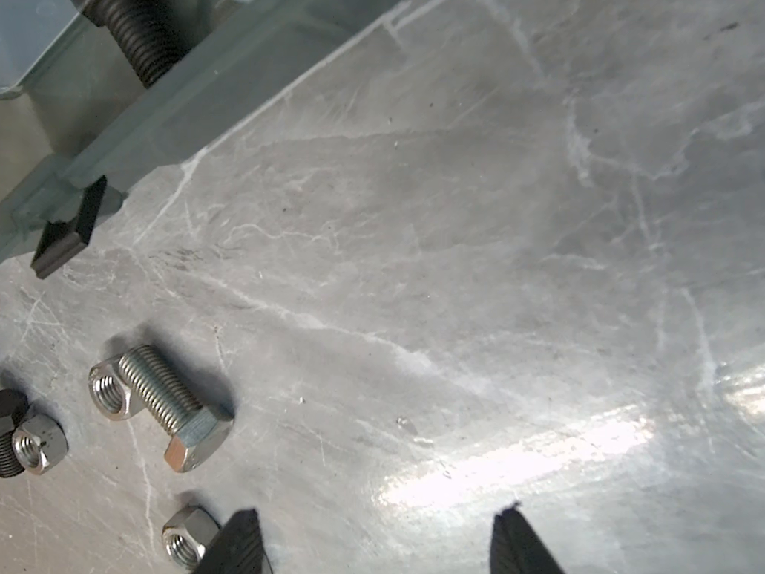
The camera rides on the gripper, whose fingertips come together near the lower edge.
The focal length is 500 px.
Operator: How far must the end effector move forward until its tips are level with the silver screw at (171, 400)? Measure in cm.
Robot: 9.0 centimetres.
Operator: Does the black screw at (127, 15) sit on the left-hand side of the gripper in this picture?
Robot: Yep.
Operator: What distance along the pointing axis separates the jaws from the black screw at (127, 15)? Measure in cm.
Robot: 11.0 centimetres.
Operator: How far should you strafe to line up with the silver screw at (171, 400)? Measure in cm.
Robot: Left by 8.3 centimetres.
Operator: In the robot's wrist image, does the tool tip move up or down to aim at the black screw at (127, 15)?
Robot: Up.
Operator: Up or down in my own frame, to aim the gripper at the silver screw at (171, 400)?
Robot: Down.
